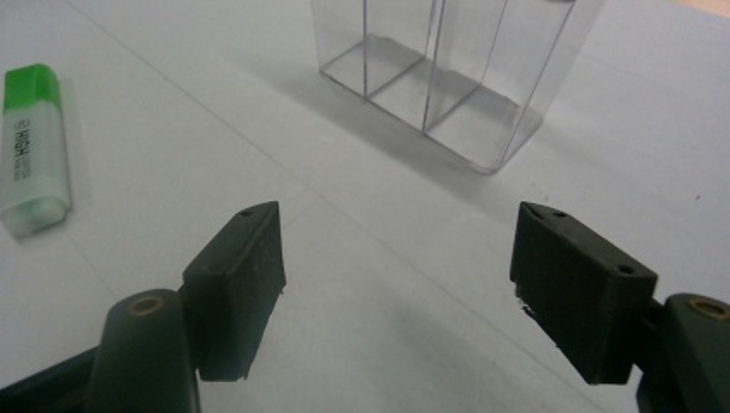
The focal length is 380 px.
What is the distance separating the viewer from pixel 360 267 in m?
0.163

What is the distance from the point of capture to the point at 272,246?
9.1 cm

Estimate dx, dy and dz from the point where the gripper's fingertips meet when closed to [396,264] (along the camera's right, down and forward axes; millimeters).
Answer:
(5, 19, 51)

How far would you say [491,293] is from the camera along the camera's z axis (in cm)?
15.5

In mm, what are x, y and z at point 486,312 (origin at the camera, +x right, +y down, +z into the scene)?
(49, 43, 151)

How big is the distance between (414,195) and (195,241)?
0.105 meters

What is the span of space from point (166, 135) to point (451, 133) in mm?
159

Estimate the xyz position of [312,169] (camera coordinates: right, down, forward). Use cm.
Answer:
(-2.7, -1.9, 19.4)

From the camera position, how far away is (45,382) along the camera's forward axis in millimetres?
56

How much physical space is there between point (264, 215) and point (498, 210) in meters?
0.125

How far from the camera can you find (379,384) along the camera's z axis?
13.6 centimetres

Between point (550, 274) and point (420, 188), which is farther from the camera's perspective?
point (420, 188)

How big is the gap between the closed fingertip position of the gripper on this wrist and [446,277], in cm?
5.9

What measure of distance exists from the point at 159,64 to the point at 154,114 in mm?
49

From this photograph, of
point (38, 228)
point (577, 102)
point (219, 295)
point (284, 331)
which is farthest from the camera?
point (577, 102)

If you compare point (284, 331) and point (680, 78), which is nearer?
point (284, 331)

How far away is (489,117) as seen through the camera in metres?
0.211

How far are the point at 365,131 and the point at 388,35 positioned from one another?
51 mm

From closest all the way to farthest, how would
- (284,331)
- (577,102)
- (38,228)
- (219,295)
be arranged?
(219,295), (284,331), (38,228), (577,102)

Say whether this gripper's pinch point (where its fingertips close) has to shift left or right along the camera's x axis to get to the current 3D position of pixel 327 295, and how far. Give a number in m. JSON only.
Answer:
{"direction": "left", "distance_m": 0.024}

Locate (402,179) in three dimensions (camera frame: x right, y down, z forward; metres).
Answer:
(0.019, -0.013, 0.189)

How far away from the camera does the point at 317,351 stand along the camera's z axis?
14.3cm

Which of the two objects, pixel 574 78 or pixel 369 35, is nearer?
pixel 369 35

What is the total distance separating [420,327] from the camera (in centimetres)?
14.8

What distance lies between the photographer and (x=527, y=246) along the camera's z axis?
0.306ft

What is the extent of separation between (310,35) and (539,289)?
0.774 feet

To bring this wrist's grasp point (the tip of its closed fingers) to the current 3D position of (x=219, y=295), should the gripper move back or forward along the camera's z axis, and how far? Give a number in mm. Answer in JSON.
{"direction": "back", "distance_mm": 46}
